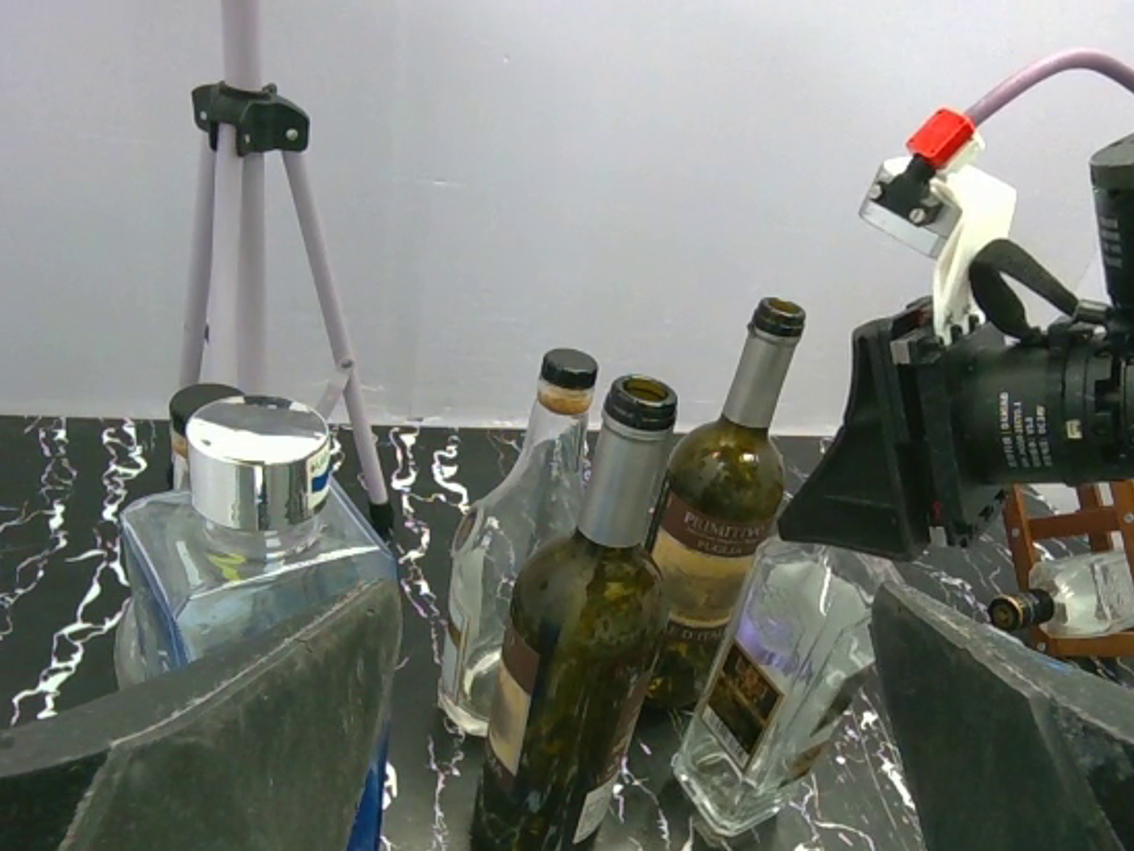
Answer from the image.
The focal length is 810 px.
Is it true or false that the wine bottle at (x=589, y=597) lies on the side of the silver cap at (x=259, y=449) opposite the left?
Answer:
True.
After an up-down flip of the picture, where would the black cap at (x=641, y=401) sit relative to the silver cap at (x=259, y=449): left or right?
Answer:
Right.
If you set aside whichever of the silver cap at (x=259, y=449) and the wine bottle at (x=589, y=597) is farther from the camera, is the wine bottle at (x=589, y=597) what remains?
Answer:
No.
